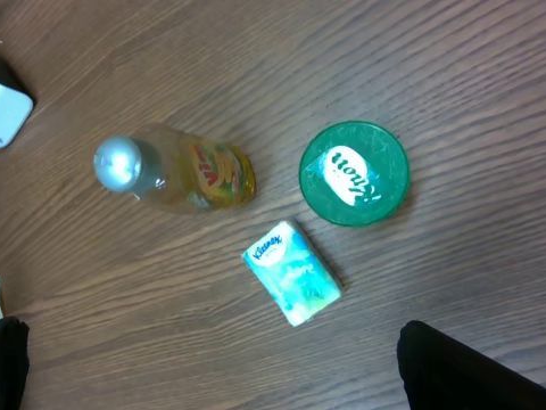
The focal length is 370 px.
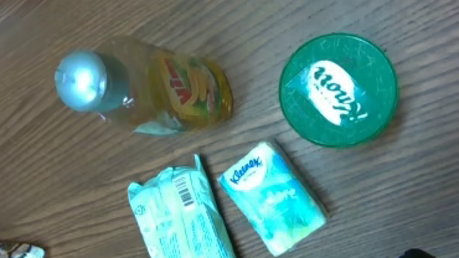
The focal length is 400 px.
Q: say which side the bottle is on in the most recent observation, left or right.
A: left
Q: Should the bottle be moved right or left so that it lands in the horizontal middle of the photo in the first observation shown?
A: right
